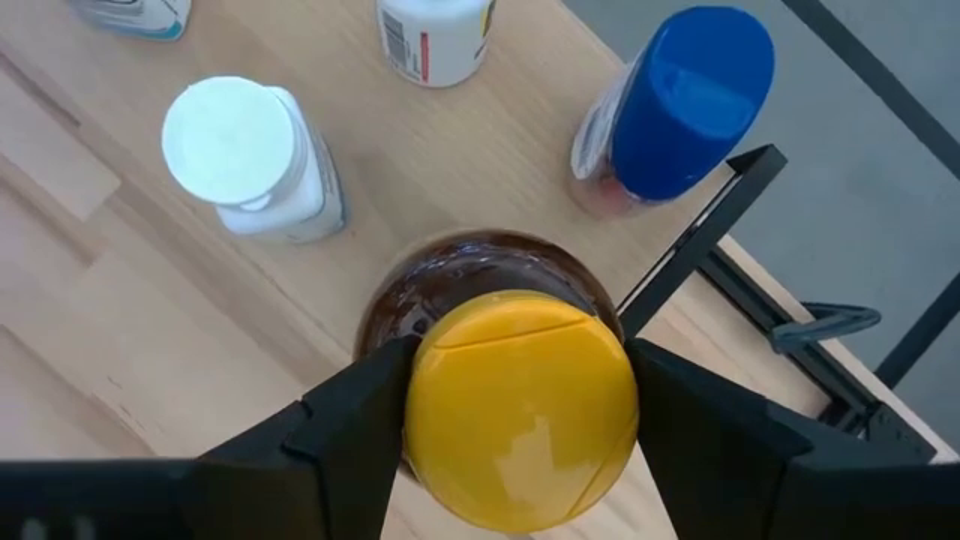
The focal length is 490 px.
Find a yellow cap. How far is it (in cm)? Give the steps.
Location: (525, 413)
Opposite edges: (410, 390), (635, 435)
Span in pixels = sqrt((635 - 410)^2 + (435 - 390)^2) = 229 px
Physical span ≈ 4.6 cm
Depth = focal length * physical span / span in pixels = 490 * 4.6 / 229 = 9.8 cm
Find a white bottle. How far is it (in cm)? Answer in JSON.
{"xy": [248, 159], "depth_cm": 14.7}
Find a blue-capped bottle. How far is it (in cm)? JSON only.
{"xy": [668, 122], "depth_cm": 15.5}
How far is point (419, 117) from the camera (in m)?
0.235
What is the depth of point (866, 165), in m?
1.310
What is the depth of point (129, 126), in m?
0.222
